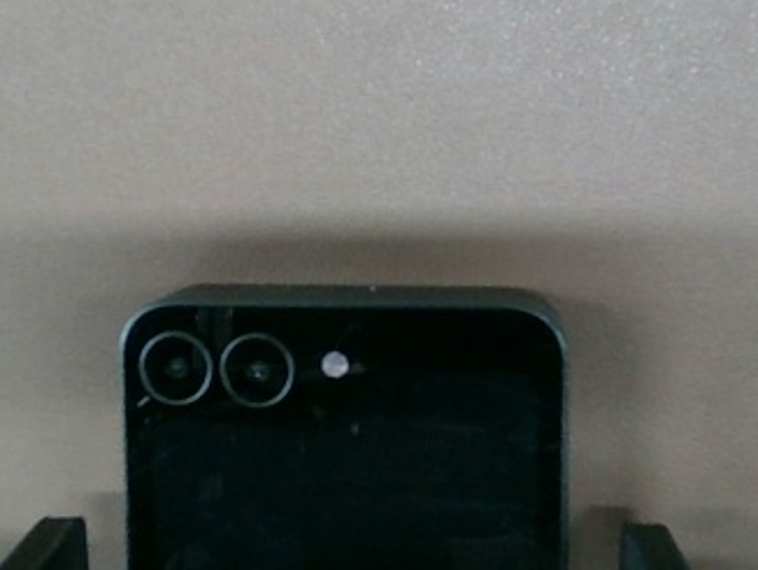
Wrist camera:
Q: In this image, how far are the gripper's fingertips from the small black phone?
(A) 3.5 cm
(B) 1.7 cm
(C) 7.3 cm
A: (A)
